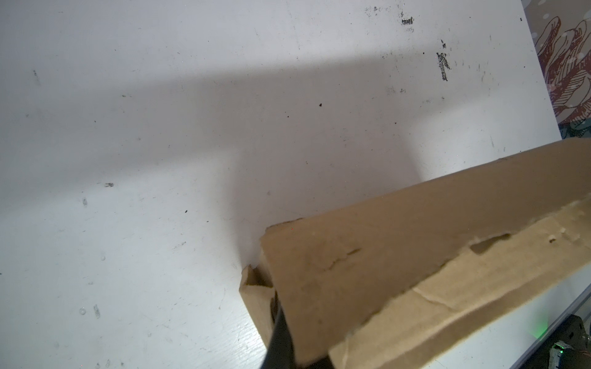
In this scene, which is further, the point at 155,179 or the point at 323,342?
the point at 155,179

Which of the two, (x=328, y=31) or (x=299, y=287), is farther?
(x=328, y=31)

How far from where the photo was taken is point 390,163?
1.002ft

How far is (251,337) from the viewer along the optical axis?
230 millimetres

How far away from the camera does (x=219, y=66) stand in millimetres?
244

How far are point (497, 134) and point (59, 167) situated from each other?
62.7cm

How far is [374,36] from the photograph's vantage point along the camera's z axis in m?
0.32

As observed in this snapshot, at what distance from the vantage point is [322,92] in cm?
28.2

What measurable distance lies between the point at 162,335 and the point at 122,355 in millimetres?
35

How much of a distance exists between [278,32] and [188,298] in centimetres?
31.3

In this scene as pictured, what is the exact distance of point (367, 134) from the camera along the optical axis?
0.977ft

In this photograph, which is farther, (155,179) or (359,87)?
(359,87)

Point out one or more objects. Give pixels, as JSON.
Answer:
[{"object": "cardboard", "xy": [383, 255]}]

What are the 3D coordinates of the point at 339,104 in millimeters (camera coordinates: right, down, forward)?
(63, -98, 288)

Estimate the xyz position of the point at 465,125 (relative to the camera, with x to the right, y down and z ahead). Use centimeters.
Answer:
(29.6, -8.8, 35.9)

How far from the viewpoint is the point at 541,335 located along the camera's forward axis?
374mm

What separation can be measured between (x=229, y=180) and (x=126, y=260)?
12.0cm

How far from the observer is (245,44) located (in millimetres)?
256
